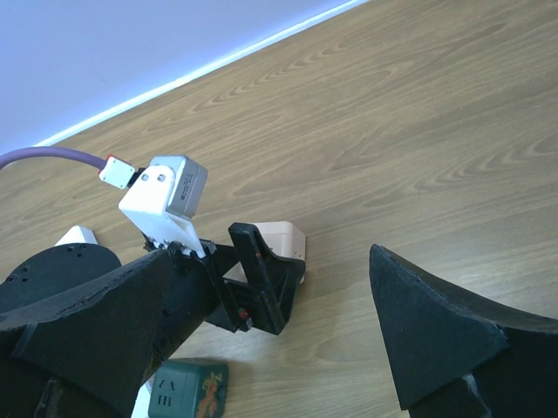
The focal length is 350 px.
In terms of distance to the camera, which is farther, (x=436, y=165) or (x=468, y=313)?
(x=436, y=165)

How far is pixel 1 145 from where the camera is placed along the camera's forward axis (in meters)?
0.684

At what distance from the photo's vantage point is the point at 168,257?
0.149 m

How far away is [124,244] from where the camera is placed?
50.2 cm

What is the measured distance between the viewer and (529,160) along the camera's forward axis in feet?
1.109

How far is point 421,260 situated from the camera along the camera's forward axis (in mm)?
344

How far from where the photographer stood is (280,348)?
0.367m

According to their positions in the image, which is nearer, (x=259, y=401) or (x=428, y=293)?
(x=428, y=293)

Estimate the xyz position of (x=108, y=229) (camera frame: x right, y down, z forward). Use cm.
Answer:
(-26.4, 2.8, 52.5)

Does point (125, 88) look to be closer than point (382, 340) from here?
No

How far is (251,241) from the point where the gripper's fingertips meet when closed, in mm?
99

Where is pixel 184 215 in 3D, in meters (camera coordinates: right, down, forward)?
(-0.067, 0.003, 0.238)

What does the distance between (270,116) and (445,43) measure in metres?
0.236

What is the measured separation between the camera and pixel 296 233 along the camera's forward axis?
14.17 inches

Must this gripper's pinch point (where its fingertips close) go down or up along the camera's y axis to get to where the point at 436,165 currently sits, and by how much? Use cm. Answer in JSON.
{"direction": "up", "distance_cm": 6.8}

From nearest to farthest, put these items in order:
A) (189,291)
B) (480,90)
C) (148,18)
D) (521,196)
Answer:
(189,291) → (521,196) → (480,90) → (148,18)

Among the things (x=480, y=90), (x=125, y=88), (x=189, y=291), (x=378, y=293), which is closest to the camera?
(x=378, y=293)

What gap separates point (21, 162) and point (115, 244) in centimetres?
35.6

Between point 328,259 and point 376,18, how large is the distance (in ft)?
1.116

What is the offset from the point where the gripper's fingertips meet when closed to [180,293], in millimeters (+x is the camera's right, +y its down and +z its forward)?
(-68, 41, 102)

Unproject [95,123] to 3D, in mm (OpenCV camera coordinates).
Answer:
(-343, -163, 632)

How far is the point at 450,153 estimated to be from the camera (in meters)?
0.370

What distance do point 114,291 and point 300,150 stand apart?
36.5cm

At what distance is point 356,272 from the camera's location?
36.4cm

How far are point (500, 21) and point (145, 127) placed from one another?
1.715ft

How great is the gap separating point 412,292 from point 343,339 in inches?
10.63

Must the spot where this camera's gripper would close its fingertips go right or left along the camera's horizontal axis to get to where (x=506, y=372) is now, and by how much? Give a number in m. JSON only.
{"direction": "right", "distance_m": 0.044}
